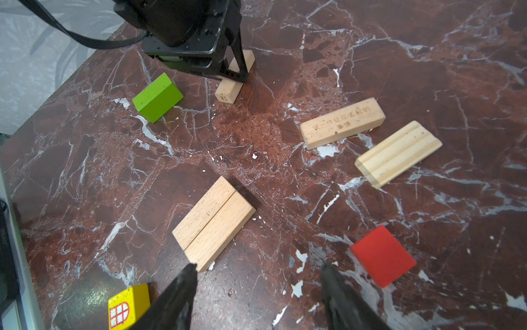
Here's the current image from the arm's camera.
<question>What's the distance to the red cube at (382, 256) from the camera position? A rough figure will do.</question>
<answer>138 millimetres</answer>
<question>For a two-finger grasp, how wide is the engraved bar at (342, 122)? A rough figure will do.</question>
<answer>28 millimetres</answer>
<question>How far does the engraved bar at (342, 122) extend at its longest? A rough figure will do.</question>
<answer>79 millimetres</answer>
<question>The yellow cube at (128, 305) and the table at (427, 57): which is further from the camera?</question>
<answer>the table</answer>
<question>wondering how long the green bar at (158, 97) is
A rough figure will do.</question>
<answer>62 millimetres</answer>
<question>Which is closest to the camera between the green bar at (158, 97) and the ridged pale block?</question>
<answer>the ridged pale block</answer>
